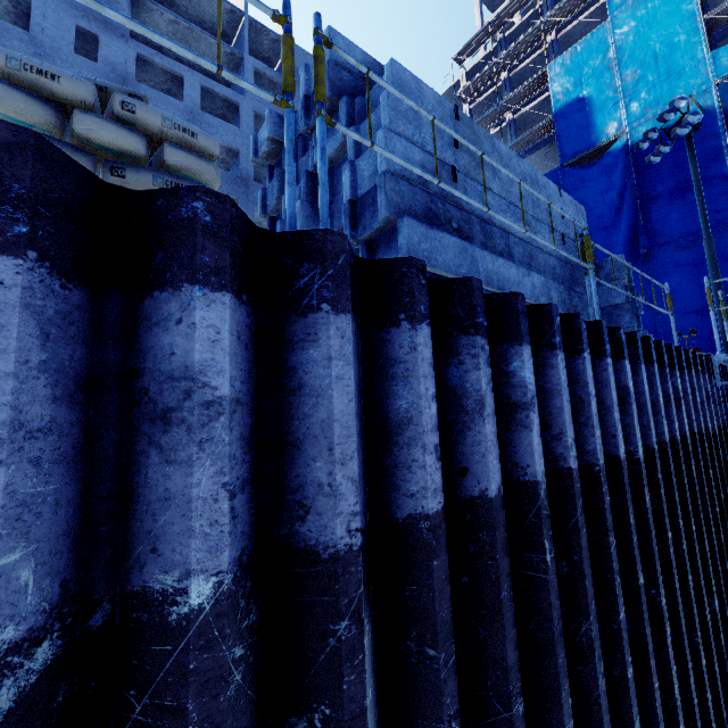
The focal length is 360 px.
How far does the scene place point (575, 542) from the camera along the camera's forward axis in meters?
2.51

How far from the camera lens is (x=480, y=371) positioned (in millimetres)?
2047

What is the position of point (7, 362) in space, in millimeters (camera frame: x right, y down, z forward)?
(-836, -4, 854)

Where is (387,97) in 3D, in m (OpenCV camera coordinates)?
(0.19, -2.19, 2.99)

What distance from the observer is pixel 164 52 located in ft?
94.1

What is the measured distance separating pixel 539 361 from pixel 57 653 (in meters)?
2.83

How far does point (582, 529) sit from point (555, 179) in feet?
98.1

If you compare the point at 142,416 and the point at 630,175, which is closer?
the point at 142,416

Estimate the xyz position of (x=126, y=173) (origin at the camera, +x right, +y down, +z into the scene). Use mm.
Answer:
(-1348, -1083, 2068)

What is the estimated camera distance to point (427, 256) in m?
2.92

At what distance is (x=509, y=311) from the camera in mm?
2420

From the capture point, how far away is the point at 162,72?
26.1m

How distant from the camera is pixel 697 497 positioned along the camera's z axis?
15.2 feet

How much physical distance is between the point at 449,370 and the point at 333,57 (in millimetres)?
3442

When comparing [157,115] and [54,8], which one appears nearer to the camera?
[157,115]

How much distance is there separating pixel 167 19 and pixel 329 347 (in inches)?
1492

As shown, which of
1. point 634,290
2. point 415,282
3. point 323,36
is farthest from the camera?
point 634,290

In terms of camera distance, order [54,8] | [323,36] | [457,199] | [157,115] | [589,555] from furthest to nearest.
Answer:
[54,8]
[457,199]
[589,555]
[157,115]
[323,36]

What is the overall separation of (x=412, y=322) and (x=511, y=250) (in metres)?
2.78

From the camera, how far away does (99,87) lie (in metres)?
2.21

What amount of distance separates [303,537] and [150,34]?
210cm

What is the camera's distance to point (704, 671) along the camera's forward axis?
3811 mm

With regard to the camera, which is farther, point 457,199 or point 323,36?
point 457,199
